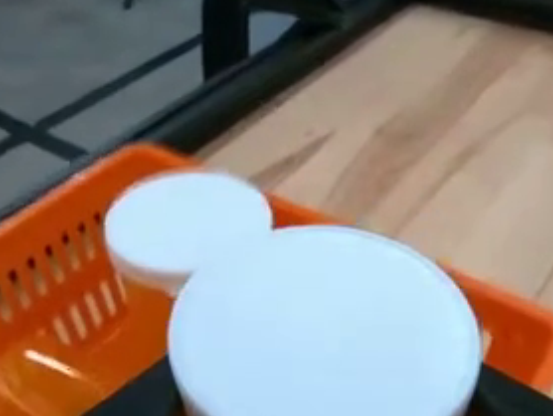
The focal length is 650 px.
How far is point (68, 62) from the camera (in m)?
2.315
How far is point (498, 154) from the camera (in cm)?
31.3
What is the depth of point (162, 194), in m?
0.175
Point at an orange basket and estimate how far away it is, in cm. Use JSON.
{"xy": [28, 281], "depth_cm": 19.4}
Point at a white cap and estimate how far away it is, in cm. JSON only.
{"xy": [325, 335], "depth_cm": 9.1}
